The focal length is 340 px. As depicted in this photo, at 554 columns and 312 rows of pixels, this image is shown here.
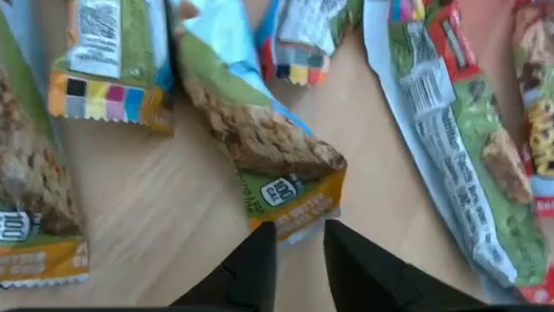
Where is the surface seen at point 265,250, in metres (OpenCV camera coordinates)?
(-0.003, 0.023, 0.082)

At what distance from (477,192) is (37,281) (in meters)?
0.15

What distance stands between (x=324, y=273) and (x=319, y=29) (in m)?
0.09

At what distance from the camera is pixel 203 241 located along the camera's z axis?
0.11 metres

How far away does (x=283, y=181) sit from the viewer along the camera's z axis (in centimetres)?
10.4

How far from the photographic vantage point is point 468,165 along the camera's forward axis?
0.13m

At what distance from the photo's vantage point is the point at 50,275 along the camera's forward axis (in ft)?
0.30

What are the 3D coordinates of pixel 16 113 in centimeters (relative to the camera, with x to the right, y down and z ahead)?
(-7.0, -1.1, 8.9)

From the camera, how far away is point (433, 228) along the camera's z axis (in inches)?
5.52

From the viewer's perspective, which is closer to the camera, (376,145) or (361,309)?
(361,309)

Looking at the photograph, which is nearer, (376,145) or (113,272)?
(113,272)

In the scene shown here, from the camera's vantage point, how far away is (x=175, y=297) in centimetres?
10.5

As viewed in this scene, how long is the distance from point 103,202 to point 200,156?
1.43 inches

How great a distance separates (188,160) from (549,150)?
0.488ft

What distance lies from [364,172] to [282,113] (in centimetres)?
5.6

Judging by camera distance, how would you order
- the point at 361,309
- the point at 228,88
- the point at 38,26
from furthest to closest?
1. the point at 38,26
2. the point at 228,88
3. the point at 361,309

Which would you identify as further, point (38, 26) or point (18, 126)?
point (38, 26)

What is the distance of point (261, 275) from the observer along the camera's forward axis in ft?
0.22

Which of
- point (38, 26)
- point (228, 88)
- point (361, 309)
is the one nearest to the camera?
point (361, 309)

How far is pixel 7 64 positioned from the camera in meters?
0.09

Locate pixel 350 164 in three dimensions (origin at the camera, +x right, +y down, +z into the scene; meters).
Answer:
(0.030, 0.004, 0.140)

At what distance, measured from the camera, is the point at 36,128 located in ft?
0.30

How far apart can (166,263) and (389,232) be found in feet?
0.28
